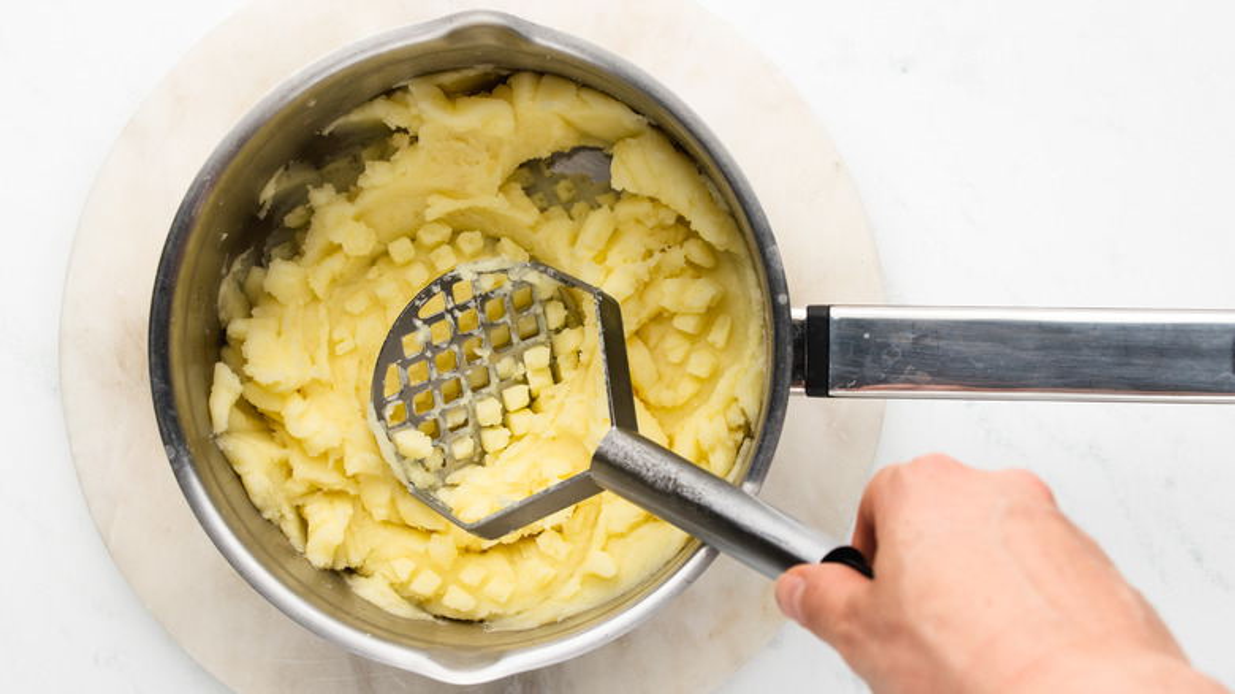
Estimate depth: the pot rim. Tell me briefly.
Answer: Its depth is about 16.3 inches.
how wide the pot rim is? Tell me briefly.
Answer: 7.4 inches, roughly.
